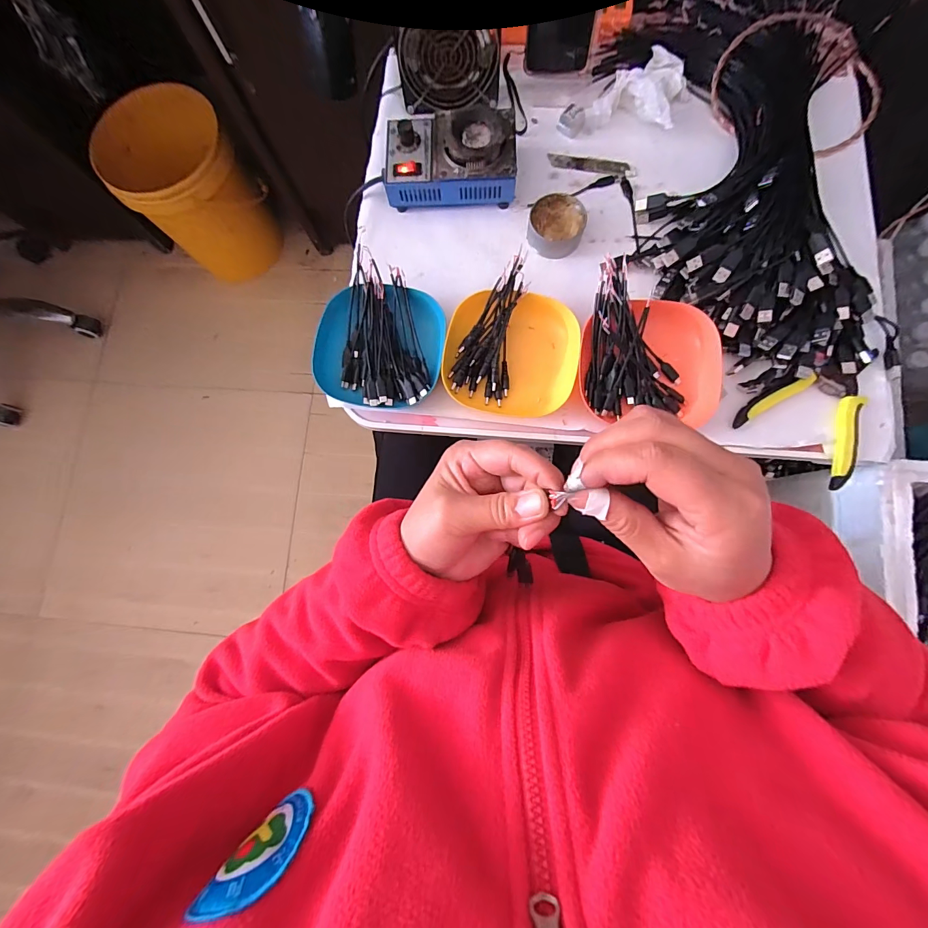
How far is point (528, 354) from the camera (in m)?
0.42
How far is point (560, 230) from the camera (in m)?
0.45
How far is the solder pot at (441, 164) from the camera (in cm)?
46.7
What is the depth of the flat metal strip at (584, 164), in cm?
49.1
